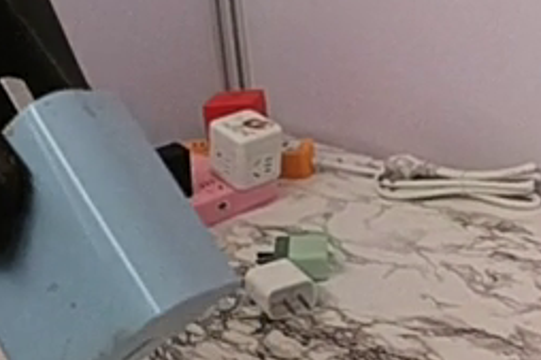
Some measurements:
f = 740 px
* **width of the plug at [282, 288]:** 5.0 centimetres
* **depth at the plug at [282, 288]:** 55.7 centimetres
